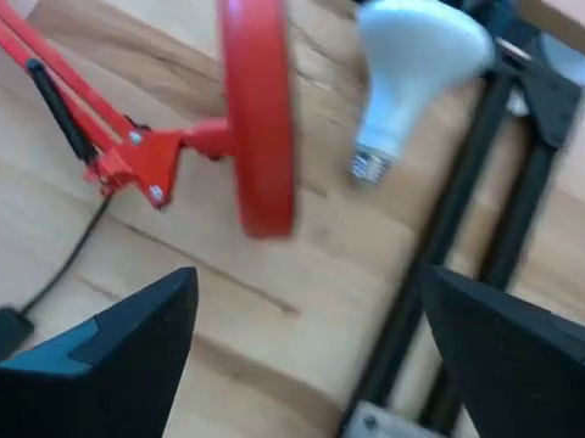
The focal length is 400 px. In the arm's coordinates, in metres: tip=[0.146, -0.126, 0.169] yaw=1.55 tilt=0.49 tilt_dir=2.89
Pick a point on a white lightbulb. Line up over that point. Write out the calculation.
White lightbulb: at (416, 61)
Going straight down, the gripper lands at: (270, 275)
Error right in the image ~ 0.086 m
Error up in the image ~ 0.136 m
Image right, in the arm's axes = (cos(yaw), sin(yaw)) = (cos(1.55), sin(1.55)) = (0.021, 1.000)
Image up, in the arm's axes = (-sin(yaw), cos(yaw)) = (-1.000, 0.021)
Move = error right * image right + error up * image up = 0.086 * (0.021, 1.000) + 0.136 * (-1.000, 0.021) = (-0.134, 0.089) m
Goal = tip + move = (0.146, -0.126) + (-0.134, 0.089) = (0.012, -0.037) m
Distance to move = sqrt((-0.134)**2 + 0.089**2) = 0.161 m
Lined up to begin with (within 0.02 m)? 0.161 >= 0.02, so no
